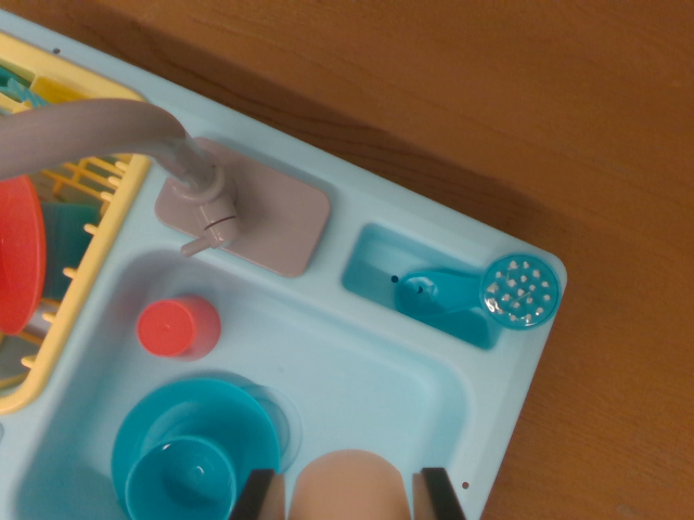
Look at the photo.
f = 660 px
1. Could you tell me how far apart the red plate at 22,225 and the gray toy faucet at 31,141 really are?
Somewhere around 0.169 meters.
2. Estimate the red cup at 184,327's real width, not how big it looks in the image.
Something like 0.032 meters.
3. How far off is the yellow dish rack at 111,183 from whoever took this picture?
0.350 meters.
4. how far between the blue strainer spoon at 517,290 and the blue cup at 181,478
Roughly 0.225 meters in a straight line.
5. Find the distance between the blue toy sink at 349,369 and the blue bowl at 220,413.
Around 0.083 meters.
